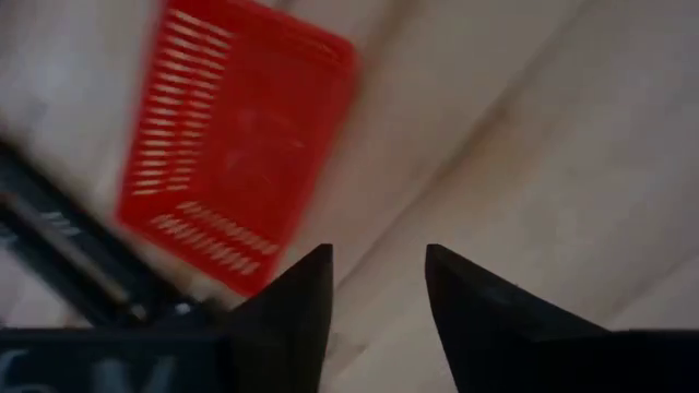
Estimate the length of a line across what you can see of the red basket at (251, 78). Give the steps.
True size ≈ 11.2 cm
Edge pixels: (142, 102), (315, 176)
Size in the image = sqrt((315 - 142)^2 + (176 - 102)^2) = 188 px
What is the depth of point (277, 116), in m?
0.237
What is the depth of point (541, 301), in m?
0.070
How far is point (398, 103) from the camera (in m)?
0.221
